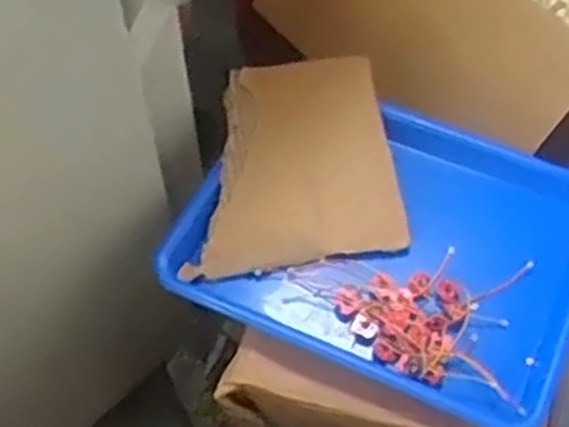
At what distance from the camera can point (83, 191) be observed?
807 mm

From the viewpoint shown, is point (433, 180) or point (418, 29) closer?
point (433, 180)

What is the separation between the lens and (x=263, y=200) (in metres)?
0.778

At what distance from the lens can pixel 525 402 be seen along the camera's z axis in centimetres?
67.6

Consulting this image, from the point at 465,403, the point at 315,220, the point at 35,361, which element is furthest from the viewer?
the point at 35,361

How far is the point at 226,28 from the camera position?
1.399 meters

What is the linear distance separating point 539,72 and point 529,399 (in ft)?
1.213

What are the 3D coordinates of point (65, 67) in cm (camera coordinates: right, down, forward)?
(-17.6, -11.9, 74.1)

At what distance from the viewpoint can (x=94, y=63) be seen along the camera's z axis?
0.739 metres

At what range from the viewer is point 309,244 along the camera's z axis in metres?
0.768

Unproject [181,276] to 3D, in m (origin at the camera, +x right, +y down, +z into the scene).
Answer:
(-0.081, 0.051, 0.727)

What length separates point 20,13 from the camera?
712 millimetres

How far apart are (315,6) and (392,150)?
236 millimetres

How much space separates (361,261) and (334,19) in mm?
324

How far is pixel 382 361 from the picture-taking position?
2.273 feet

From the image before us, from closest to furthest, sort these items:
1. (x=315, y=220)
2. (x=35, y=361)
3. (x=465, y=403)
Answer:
(x=465, y=403)
(x=315, y=220)
(x=35, y=361)

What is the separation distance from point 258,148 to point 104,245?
17.0 centimetres

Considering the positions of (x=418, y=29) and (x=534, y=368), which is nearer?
(x=534, y=368)

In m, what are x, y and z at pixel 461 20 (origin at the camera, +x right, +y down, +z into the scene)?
(0.181, -0.198, 0.890)

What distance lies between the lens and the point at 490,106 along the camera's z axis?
37.35 inches

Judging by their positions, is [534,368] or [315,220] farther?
[315,220]

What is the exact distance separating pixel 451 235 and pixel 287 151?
6.58 inches

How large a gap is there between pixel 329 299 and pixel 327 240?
0.202ft
